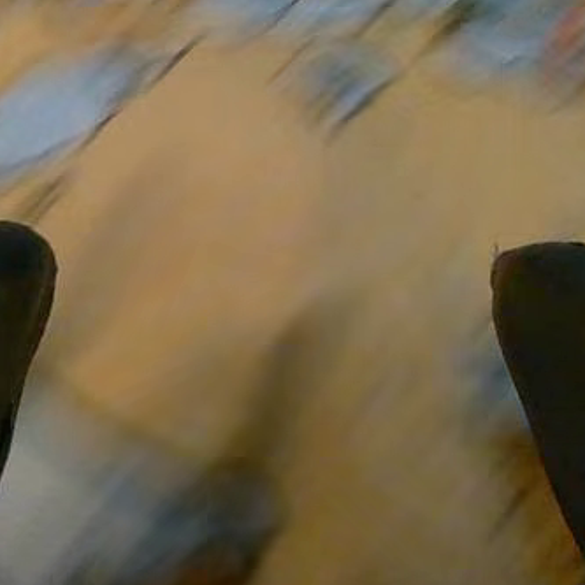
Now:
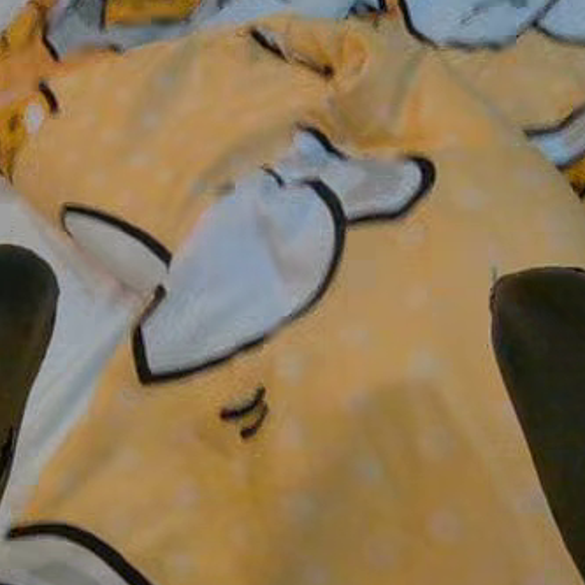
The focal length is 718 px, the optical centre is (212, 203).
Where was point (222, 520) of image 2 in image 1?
out of view
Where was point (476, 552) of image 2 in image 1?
[183, 256]
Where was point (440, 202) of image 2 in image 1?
[164, 88]
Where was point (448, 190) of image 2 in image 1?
[171, 82]
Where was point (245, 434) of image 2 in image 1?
hidden
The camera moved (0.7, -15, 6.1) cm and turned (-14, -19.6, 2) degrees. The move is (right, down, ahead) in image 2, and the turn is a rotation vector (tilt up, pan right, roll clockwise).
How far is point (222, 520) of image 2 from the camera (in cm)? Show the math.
In image 1: out of view, so can't triangulate
Depth ≈ 24.9 cm
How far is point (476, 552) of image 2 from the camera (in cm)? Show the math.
In image 1: (183, 256)
Lens distortion: small
Corrected for the turn = (183, 256) rotated by (14, 19.6, -2) degrees = (437, 72)
Disparity in y = 72 − 552 = -480 px
Pixels from centre = 72 − 203 = -131 px
Depth = (focal length × move down − pixels from centre × move ahead) / disparity = (718 × (-15) − (-131) × 6.1) / (-480) = (-10770 − (-799.1)) / (-480) = -9970.9 / (-480) = 20.8 cm
